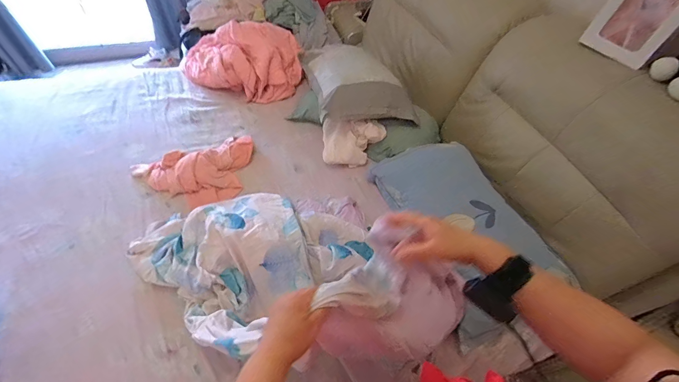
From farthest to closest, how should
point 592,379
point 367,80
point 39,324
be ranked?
point 367,80
point 39,324
point 592,379

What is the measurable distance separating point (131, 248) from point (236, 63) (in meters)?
0.930

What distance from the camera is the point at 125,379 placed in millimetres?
847

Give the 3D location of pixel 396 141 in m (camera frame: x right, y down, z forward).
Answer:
(0.254, -0.222, 1.436)

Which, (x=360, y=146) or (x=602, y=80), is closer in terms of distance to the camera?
(x=602, y=80)

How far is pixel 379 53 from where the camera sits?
1.912 metres

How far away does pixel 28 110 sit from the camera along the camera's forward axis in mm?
1414

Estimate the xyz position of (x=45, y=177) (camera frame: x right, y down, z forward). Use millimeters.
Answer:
(-1115, -53, 1210)

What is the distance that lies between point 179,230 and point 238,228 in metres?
0.206

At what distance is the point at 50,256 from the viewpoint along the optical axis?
1029 mm

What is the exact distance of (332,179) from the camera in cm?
136.2

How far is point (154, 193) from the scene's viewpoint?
3.928ft

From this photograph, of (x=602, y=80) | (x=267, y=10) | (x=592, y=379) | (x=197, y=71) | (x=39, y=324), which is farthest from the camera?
(x=267, y=10)

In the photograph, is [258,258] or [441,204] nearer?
[258,258]

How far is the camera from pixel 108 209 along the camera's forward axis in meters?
1.150

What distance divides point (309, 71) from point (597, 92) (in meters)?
1.177

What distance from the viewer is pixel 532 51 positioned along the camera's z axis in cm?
113.7

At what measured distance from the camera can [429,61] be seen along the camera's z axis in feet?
5.513

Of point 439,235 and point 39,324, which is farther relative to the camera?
point 39,324

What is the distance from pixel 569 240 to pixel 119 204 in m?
1.650

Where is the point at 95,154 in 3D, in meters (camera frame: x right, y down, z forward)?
(-0.997, -0.151, 1.302)

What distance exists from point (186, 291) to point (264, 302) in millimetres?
222

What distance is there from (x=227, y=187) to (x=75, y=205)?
530 mm
